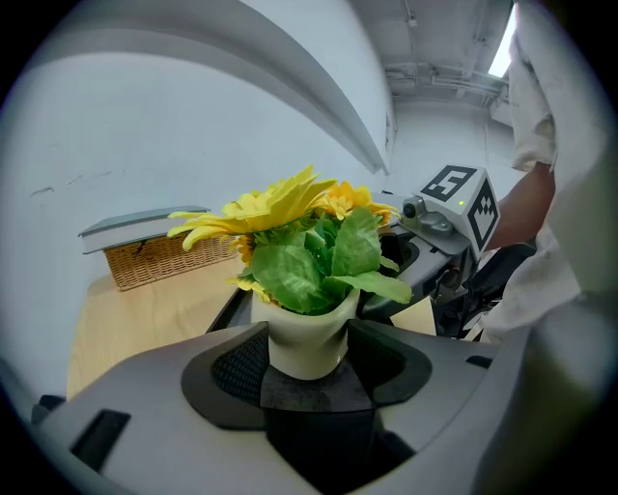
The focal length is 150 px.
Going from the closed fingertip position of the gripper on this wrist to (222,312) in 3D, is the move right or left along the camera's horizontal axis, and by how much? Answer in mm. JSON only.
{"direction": "left", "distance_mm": 119}

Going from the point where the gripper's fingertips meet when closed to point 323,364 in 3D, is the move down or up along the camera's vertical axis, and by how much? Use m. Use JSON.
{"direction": "down", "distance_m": 0.035}

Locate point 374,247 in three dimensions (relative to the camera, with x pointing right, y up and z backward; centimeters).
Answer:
(4.3, 0.2, -9.4)

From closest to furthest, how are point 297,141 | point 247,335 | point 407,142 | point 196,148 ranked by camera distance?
point 247,335, point 196,148, point 297,141, point 407,142

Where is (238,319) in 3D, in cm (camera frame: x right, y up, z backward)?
(-10.2, -9.8, -18.4)

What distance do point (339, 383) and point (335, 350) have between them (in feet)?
0.225

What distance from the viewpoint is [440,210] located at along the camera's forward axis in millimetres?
115

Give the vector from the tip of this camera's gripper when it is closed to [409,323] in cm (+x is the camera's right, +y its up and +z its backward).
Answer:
(16.2, -7.1, -9.5)

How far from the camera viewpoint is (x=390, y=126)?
5.512ft

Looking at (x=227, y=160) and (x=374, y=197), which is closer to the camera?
(x=227, y=160)

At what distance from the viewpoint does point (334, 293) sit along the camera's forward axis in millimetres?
94

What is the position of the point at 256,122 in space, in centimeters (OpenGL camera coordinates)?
(-19.5, 46.7, -41.3)

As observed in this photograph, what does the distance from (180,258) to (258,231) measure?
30.0cm

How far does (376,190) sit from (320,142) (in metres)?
1.628

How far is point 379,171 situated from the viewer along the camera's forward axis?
194.5cm

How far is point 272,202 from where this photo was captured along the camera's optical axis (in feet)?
0.288

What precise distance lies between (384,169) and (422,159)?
2.845ft

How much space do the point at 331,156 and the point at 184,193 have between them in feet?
2.906

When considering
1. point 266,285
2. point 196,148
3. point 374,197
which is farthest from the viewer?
point 374,197

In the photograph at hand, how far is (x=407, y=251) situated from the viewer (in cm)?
14.0

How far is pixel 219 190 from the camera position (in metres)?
0.405

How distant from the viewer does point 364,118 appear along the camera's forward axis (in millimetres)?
795

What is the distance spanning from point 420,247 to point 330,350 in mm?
123

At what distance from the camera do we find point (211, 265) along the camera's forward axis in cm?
32.0

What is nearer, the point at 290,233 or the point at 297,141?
the point at 290,233

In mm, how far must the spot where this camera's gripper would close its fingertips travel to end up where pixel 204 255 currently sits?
327

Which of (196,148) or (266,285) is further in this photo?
(196,148)
